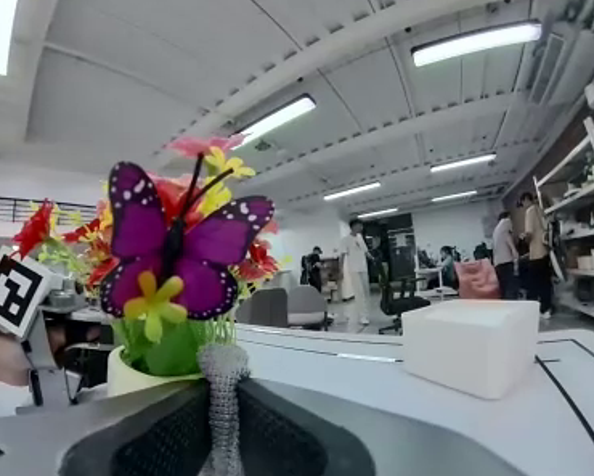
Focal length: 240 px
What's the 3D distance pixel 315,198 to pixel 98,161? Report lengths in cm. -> 429
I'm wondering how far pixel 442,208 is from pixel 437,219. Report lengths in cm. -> 28
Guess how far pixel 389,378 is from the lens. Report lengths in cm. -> 27
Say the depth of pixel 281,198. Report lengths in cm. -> 570
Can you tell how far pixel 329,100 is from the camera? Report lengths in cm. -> 297
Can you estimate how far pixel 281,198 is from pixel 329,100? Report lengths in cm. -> 295
